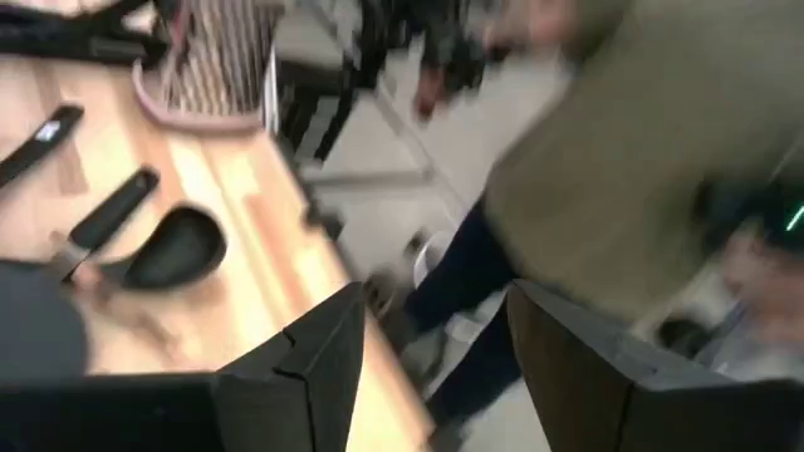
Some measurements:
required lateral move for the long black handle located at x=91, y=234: Left.
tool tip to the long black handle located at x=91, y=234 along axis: 24.7 centimetres.
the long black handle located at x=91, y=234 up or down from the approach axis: Down.
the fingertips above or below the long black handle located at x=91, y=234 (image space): Below.
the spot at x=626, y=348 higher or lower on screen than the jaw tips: Lower.
